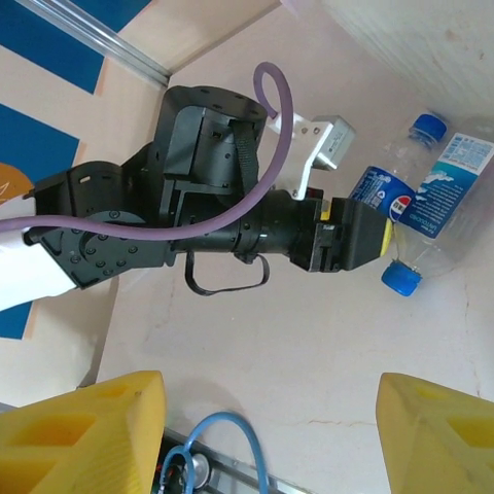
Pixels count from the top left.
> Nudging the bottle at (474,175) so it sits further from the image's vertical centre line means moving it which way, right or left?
Right
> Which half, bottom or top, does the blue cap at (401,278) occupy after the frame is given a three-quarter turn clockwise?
Top
